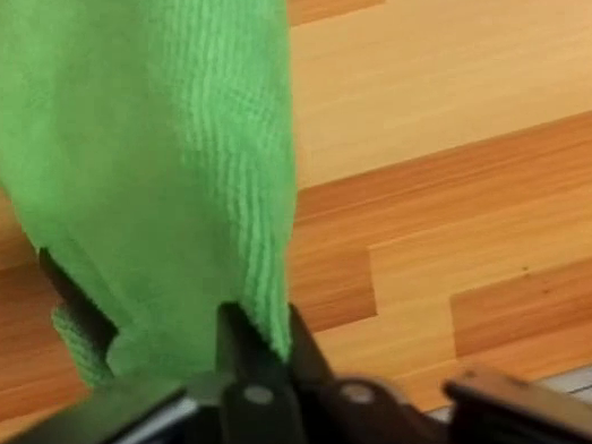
What's the distance to pixel 358,240 from the camera position, in centimeters? -> 34.0 centimetres
What's the distance to pixel 400,85 from the camera position, in centimeters? -> 33.1 centimetres
What's the distance to pixel 555,318 from the camera position, in centimeters? -> 37.6 centimetres
